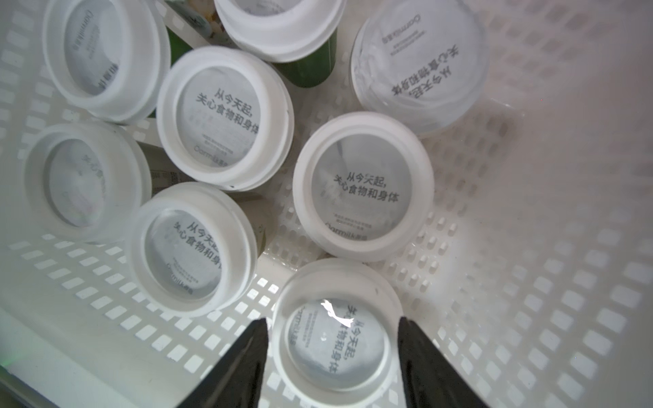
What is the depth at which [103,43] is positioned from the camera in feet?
0.427

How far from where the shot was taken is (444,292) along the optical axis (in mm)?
181

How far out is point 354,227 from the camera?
11.8 centimetres

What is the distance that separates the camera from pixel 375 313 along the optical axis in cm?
10.1

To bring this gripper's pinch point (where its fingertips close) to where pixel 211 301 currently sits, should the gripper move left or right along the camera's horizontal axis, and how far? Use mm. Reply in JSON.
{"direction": "left", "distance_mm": 63}

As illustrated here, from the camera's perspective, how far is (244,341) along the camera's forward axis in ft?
0.266

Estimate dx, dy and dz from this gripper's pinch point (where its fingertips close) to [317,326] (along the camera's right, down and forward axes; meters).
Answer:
(-0.005, 0.004, 0.013)

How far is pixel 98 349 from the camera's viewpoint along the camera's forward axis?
0.110 m

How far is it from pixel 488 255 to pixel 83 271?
25.6 cm

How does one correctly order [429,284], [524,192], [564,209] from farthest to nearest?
[429,284], [524,192], [564,209]

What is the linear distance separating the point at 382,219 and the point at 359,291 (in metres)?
0.035

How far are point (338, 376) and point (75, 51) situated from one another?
0.221m

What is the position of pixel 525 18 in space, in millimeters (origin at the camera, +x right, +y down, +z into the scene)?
(107, -93, 123)

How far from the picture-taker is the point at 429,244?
18.4 centimetres

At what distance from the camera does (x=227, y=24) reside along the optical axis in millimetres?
117

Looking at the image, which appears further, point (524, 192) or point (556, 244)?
point (524, 192)

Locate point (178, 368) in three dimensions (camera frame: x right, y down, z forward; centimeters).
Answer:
(-7.5, 7.8, 11.4)

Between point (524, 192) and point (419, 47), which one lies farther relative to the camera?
point (524, 192)

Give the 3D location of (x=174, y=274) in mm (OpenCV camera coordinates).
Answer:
(-89, 39, 133)

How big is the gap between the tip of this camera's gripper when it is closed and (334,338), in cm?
1.6

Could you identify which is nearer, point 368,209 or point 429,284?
point 368,209

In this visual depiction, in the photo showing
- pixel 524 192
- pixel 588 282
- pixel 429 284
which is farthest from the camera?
pixel 429 284

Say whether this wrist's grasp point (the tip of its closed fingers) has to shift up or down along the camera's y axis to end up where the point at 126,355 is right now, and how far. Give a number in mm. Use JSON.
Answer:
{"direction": "down", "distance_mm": 19}

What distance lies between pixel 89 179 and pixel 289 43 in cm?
14.3

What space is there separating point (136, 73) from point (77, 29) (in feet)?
0.157

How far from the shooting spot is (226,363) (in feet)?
0.234

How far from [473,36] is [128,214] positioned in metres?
0.212
